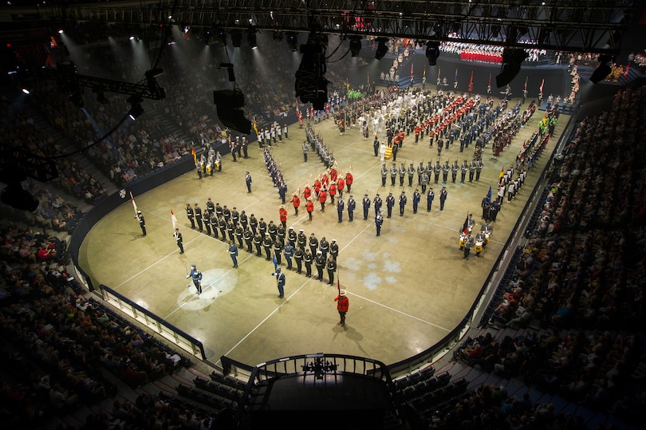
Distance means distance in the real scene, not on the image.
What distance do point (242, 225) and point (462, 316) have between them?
27.2 feet

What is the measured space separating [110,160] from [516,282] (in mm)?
18164

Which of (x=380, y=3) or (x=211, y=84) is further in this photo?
(x=211, y=84)

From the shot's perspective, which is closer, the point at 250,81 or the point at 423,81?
the point at 250,81

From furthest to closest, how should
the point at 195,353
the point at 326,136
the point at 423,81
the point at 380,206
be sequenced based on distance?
1. the point at 423,81
2. the point at 326,136
3. the point at 380,206
4. the point at 195,353

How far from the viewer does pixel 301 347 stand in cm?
1169

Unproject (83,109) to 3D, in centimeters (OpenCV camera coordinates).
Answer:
(-1210, -532, 2272)

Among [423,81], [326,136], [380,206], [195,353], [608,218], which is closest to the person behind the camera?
[195,353]

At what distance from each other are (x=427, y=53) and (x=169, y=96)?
61.9 feet

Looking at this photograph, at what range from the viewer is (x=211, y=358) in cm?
1160

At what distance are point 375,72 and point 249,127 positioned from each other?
1242 inches

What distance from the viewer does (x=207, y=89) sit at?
99.5ft

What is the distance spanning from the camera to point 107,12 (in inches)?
700

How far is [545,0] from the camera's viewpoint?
47.5 ft

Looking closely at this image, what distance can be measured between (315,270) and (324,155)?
997cm

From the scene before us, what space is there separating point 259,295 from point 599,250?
31.7 feet

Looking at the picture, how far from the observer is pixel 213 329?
41.2 feet

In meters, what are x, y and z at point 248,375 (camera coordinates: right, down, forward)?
(-1.80, 3.88, 10.90)

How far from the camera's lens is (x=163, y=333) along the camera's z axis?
1242 centimetres

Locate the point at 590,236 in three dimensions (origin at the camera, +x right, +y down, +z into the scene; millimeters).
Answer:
(7734, 622, 12952)

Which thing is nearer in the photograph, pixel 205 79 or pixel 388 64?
pixel 205 79

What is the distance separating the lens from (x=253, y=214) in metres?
17.0

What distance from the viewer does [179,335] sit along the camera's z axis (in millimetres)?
11911
